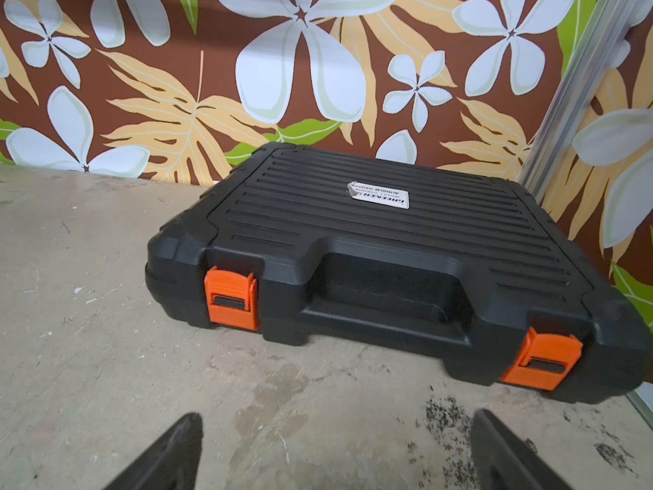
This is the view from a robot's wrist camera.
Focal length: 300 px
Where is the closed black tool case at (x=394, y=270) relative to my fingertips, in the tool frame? 4.6cm right, 2.3cm down and 14.4cm forward
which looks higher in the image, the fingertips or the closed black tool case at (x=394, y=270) The closed black tool case at (x=394, y=270)
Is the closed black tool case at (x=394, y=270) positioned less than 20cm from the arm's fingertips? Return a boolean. True
